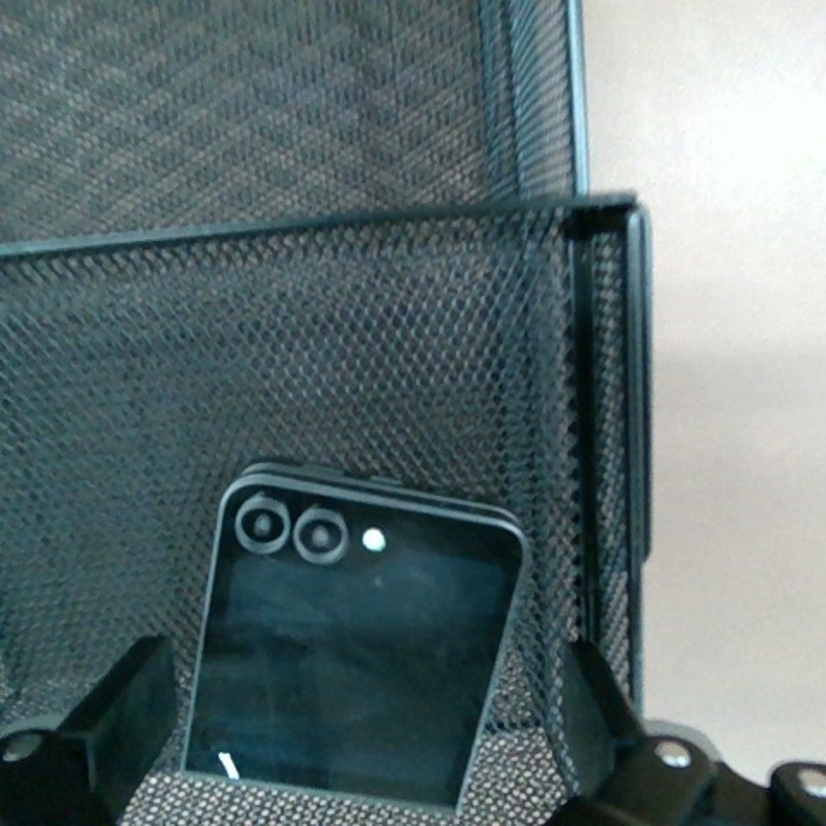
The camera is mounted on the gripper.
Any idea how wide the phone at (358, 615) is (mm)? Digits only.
72

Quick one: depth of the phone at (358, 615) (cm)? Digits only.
15.7

